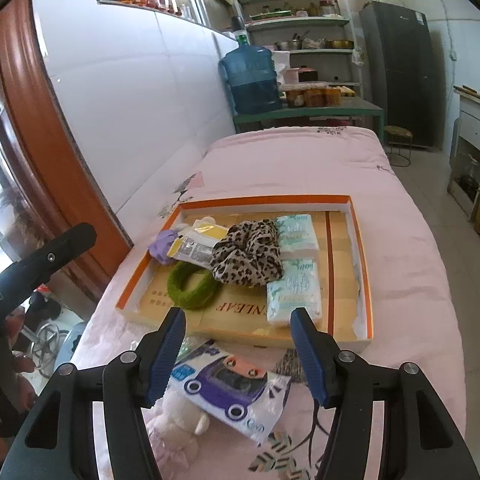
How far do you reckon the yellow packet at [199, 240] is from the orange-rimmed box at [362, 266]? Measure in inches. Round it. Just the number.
8
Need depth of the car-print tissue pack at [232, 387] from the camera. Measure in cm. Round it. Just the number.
16
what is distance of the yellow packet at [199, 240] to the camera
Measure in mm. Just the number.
289
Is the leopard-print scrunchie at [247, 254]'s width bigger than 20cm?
no
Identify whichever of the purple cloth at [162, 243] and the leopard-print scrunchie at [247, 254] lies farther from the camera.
purple cloth
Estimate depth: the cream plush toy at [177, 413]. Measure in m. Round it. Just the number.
0.15
